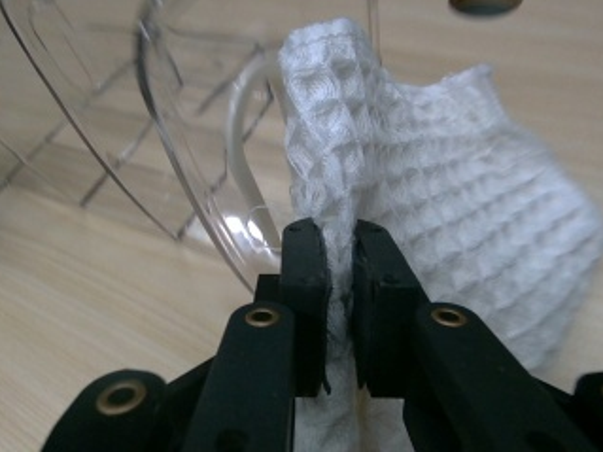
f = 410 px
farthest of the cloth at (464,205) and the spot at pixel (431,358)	cloth at (464,205)
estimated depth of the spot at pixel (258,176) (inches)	9.7
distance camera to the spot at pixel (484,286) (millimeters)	165
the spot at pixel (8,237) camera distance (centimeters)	25.9
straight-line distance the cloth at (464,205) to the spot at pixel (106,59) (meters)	0.326
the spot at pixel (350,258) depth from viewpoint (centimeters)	9.4
